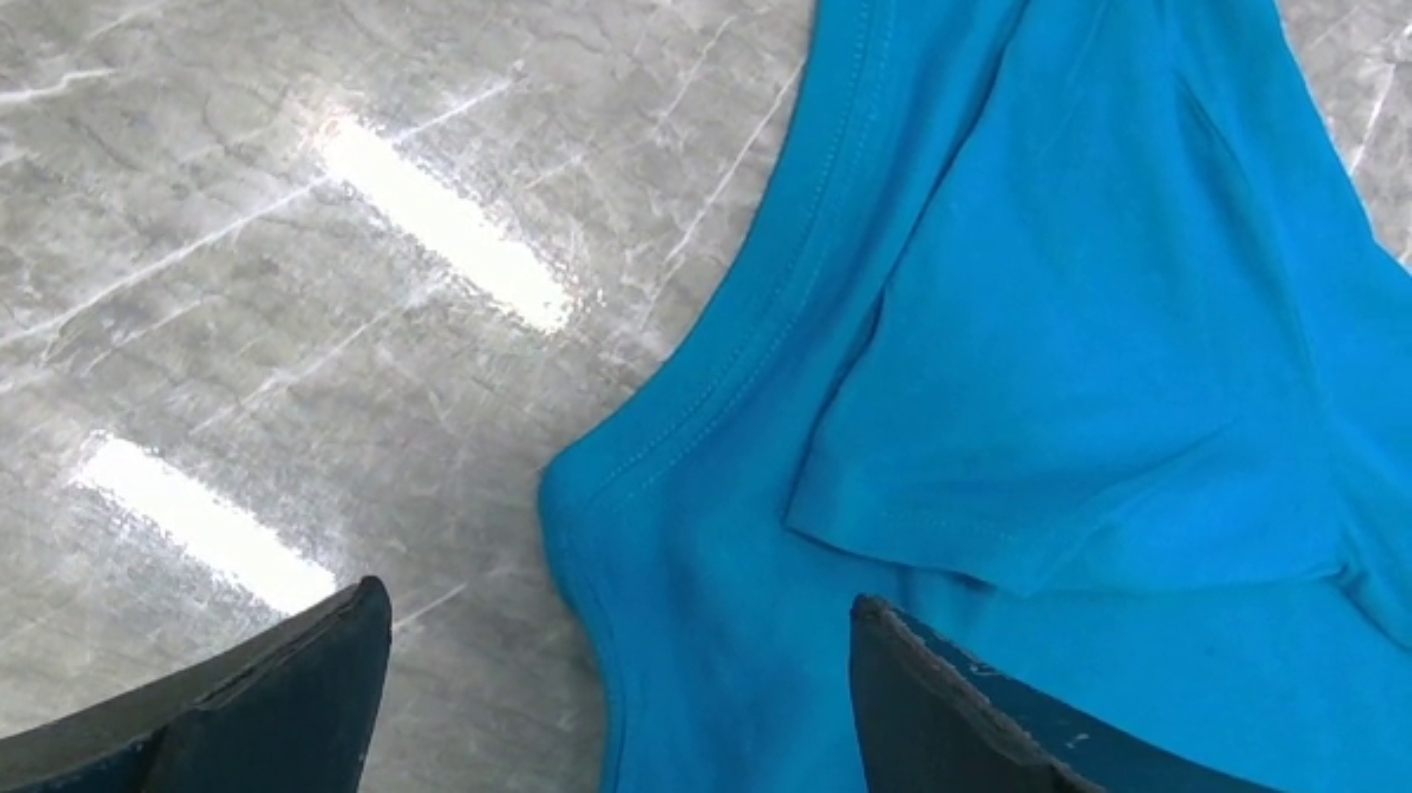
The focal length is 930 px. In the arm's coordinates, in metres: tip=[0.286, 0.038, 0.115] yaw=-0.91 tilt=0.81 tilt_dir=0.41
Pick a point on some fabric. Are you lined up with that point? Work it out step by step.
Fabric: at (1042, 366)
Where the gripper would land if lowered straight down: (539, 531)
Error right in the picture ≈ 0.146 m
Error up in the picture ≈ 0.046 m
Picture right, in the arm's axes = (cos(yaw), sin(yaw)) = (cos(-0.91), sin(-0.91)) = (0.614, -0.790)
Picture up, in the arm's axes = (-sin(yaw), cos(yaw)) = (0.790, 0.614)
Move = error right × picture right + error up × picture up = 0.146 × (0.614, -0.790) + 0.046 × (0.790, 0.614) = (0.126, -0.087) m
Target = tip + move = (0.286, 0.038) + (0.126, -0.087) = (0.412, -0.049) m
Length of the move = √(0.126² + (-0.087)²) = 0.153 m
Lined up (within 0.02 m)? 0.153 ≥ 0.02, so no
